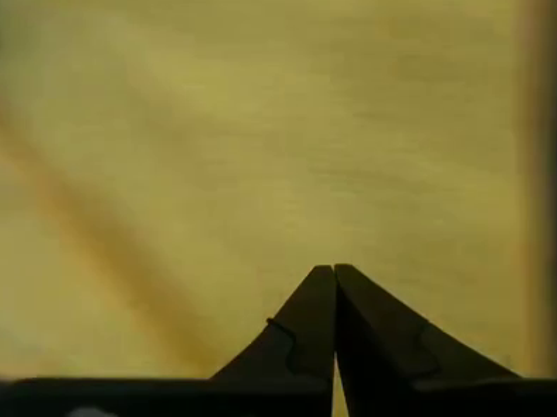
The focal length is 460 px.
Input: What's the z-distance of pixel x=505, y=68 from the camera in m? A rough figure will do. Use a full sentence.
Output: The camera is separated from pixel x=505, y=68 by 0.12 metres.
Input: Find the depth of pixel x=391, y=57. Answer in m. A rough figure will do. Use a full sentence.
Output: The camera sees pixel x=391, y=57 at a depth of 0.13 metres.
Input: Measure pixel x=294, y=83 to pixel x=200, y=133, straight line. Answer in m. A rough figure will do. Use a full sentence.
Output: distance from pixel x=294, y=83 to pixel x=200, y=133 is roughly 0.03 metres
